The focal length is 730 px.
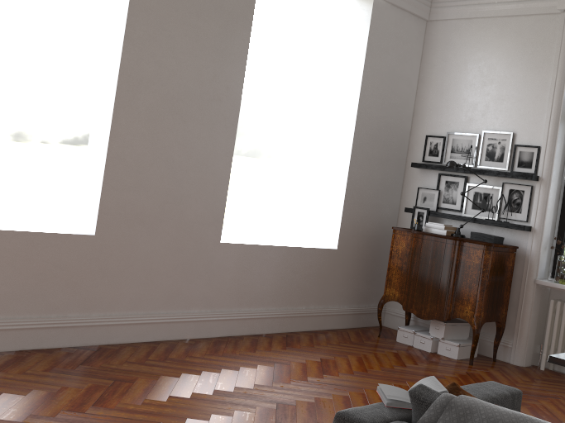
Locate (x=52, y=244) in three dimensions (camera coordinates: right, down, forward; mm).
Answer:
(-1718, 249, 5637)

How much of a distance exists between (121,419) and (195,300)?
233cm

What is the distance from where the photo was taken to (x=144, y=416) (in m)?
4.46

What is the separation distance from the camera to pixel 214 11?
6381 millimetres

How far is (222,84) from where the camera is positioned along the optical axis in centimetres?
655

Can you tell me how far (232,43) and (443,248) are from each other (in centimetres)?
291

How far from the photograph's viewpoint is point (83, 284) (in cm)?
586

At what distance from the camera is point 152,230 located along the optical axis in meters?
6.24

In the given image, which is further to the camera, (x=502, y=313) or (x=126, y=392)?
(x=502, y=313)

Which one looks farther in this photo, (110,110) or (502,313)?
(502,313)

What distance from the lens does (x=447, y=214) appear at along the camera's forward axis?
794cm

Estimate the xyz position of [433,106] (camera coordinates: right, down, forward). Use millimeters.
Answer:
(1744, -1213, 8376)

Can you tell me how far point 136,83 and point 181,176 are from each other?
0.89 metres

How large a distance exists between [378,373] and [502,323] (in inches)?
72.1

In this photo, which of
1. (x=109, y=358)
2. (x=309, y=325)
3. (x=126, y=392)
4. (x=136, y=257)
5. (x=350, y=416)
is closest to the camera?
(x=350, y=416)

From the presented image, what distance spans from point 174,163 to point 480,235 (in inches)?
126

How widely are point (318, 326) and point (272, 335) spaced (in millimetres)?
753

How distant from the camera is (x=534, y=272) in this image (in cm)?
734

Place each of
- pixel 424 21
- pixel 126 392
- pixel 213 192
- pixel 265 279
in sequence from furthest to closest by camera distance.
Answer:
pixel 424 21, pixel 265 279, pixel 213 192, pixel 126 392

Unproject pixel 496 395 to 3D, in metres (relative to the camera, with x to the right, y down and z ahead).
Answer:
(1.02, 0.87, 3.45)

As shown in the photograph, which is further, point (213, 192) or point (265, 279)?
point (265, 279)

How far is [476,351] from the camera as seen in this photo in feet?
24.7

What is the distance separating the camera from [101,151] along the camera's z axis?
232 inches
